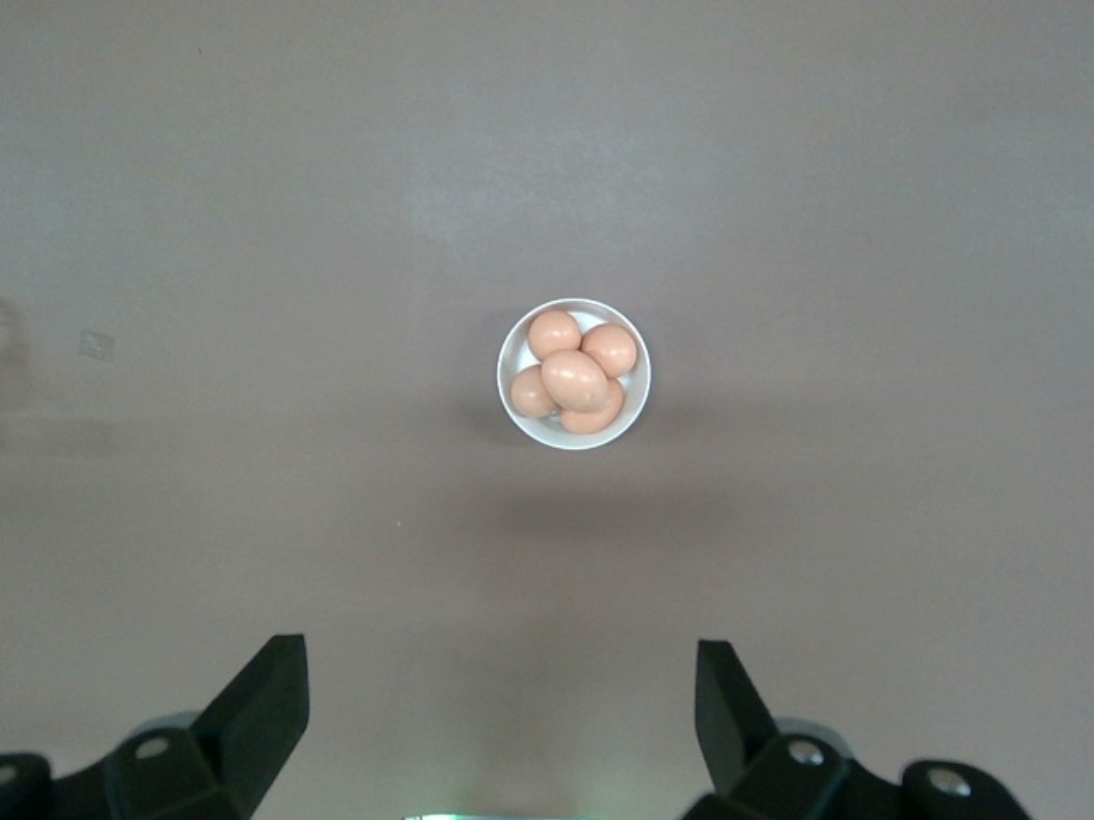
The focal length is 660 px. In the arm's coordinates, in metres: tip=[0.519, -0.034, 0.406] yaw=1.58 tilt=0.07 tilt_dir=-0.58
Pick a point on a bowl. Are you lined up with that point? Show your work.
Bowl: pixel (520, 417)
Where the gripper would land: (551, 407)
Offset right in the picture ≈ -0.025 m
Offset up in the picture ≈ -0.010 m
Picture right, in the arm's axes = (cos(yaw), sin(yaw)) = (cos(1.58), sin(1.58)) = (-0.009, 1.000)
Picture up, in the arm's axes = (-sin(yaw), cos(yaw)) = (-1.000, -0.009)
Move = offset right * picture right + offset up * picture up = -0.025 * (-0.009, 1.000) + (-0.010) * (-1.000, -0.009) = (0.010, -0.025) m
Target = tip + move = (0.519, -0.034) + (0.010, -0.025) = (0.529, -0.059) m
Distance to move = sqrt(0.010^2 + (-0.025)^2) = 0.027 m
Lined up (within 0.02 m)? 0.027 >= 0.02, so no
